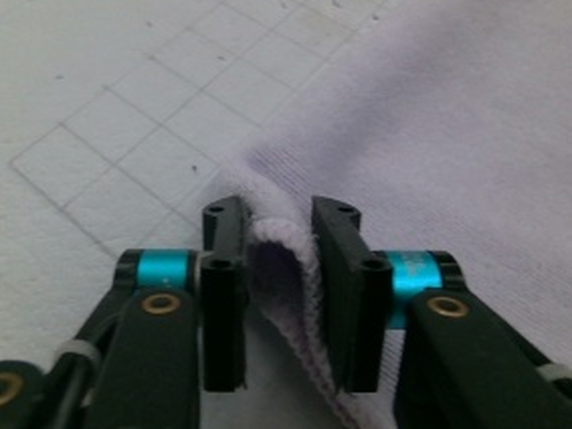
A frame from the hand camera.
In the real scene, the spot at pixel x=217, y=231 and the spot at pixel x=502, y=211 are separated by 7.7 cm, point to point.
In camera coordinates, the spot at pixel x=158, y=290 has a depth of 7.1 cm.
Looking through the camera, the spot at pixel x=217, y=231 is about 8.2 cm away.
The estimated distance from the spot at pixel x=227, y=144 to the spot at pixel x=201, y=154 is 0.9 cm.
